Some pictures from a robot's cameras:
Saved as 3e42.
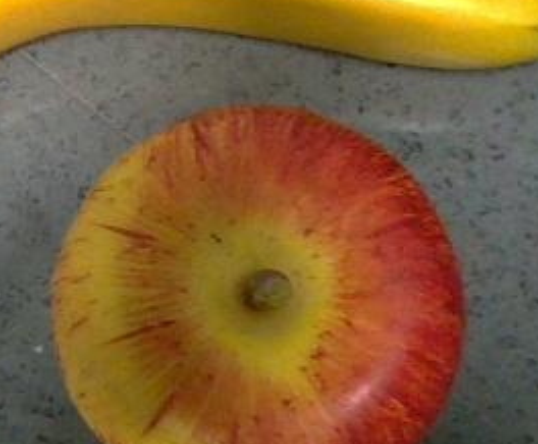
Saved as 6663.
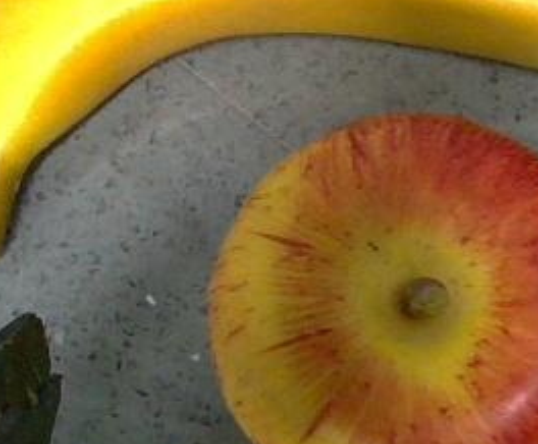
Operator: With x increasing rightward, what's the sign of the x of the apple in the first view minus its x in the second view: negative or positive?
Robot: negative
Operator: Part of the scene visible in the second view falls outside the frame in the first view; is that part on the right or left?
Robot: left
